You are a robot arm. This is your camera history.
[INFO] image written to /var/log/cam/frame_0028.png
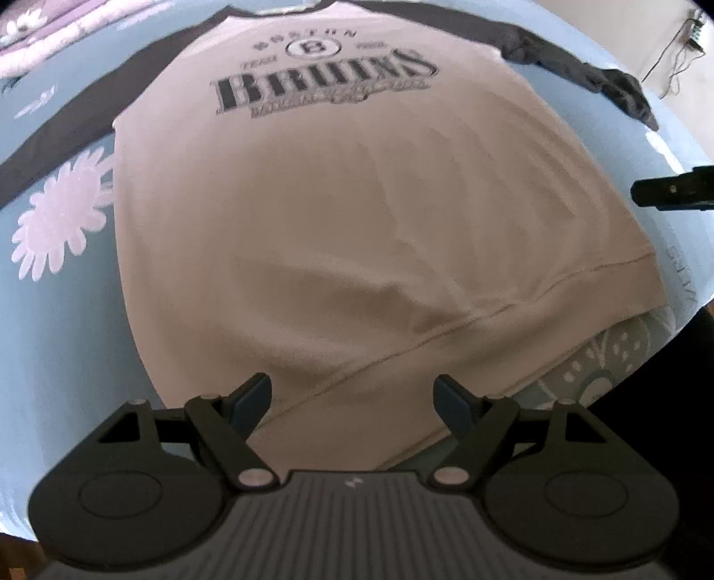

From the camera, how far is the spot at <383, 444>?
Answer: 16.0 cm
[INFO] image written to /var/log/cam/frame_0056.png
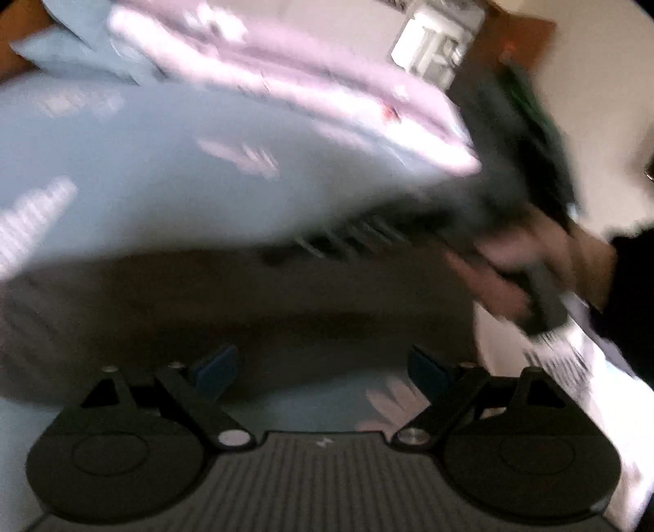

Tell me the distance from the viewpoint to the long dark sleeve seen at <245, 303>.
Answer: 21.0 cm
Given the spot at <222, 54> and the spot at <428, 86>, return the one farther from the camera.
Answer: the spot at <428, 86>
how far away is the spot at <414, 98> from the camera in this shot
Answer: 65.1 cm
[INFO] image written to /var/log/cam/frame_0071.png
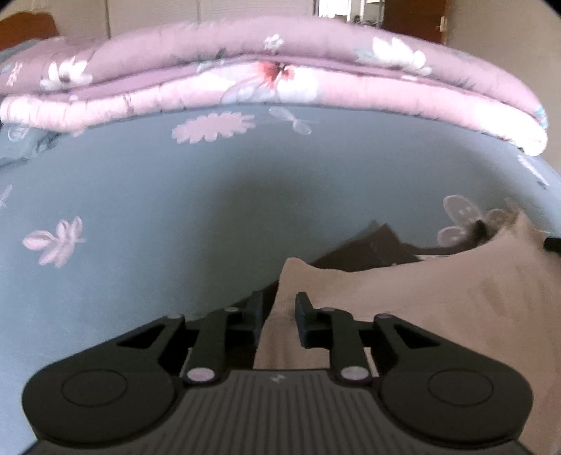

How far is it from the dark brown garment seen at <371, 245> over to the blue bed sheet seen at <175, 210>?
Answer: 20.4 cm
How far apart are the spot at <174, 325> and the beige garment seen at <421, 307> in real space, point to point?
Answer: 16.1 cm
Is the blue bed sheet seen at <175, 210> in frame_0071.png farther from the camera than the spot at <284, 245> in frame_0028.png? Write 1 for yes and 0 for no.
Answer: 1
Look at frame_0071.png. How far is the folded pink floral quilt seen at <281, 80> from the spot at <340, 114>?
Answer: 13.6 cm
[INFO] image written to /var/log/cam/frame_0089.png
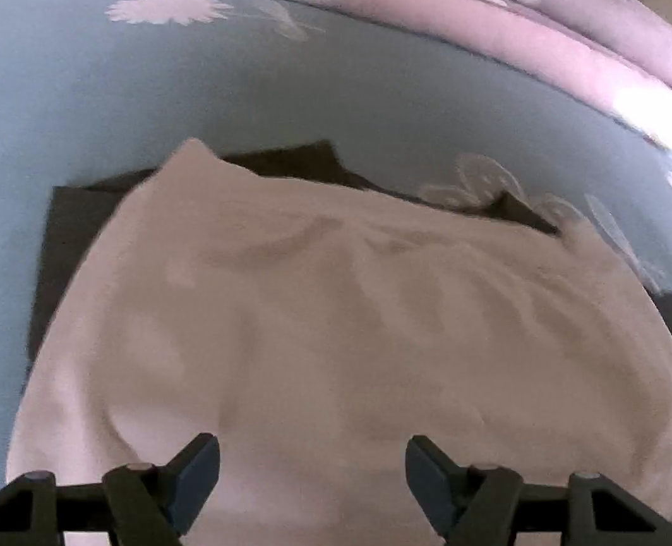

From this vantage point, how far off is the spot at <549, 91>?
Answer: 62.7 cm
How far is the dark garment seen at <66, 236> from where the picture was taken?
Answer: 23.0 cm
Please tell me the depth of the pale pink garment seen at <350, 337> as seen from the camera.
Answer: 22.2 cm
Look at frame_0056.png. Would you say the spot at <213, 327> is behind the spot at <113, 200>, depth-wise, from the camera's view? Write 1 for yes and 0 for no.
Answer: 0
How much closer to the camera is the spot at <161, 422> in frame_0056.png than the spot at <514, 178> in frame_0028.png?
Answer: 17.2 cm
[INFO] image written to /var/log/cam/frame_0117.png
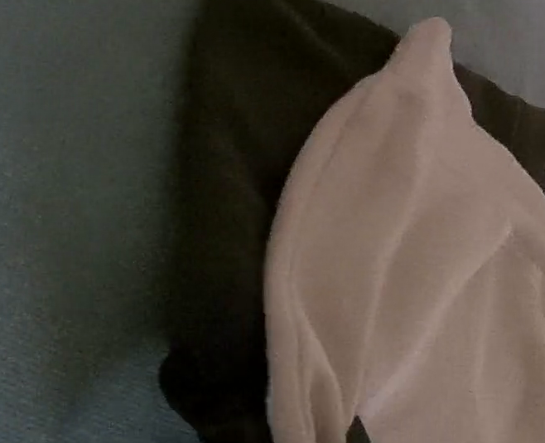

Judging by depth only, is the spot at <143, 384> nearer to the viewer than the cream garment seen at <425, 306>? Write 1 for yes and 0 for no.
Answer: 1
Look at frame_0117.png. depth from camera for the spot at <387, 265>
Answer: 16.0 cm
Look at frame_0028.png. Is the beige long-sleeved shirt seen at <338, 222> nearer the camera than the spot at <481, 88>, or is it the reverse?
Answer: the beige long-sleeved shirt seen at <338, 222>
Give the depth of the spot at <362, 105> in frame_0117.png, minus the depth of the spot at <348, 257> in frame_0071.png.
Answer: -3.8 cm
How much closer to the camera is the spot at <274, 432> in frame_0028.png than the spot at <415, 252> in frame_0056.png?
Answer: 19.6 cm
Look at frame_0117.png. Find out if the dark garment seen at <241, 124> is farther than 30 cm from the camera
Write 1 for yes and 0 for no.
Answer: 0
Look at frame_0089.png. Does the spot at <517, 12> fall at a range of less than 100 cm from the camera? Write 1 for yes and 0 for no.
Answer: 1
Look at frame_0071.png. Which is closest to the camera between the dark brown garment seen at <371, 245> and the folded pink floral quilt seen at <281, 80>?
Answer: the dark brown garment
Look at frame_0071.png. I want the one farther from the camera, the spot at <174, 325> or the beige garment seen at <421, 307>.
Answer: the beige garment seen at <421, 307>
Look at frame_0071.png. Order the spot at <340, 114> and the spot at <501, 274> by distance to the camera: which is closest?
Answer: the spot at <501, 274>
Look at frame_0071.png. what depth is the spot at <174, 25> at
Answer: 37.6 cm
